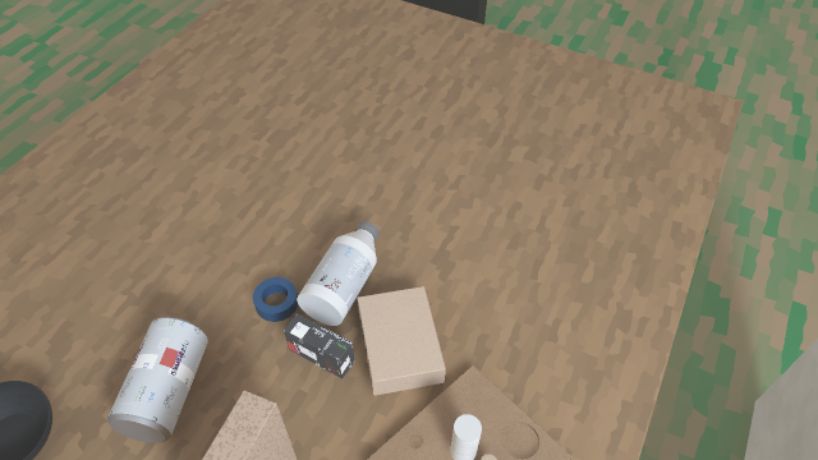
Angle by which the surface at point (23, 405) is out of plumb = 46°
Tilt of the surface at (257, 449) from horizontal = 89°
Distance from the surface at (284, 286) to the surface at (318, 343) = 11.1cm
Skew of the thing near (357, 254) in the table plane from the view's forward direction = 23°
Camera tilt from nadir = 39°
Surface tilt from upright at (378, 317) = 90°
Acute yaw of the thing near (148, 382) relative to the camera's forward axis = 8°
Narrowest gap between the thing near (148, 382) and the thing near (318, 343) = 8.9cm
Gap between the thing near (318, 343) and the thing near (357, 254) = 2.2cm
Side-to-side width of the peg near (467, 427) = 2.7cm
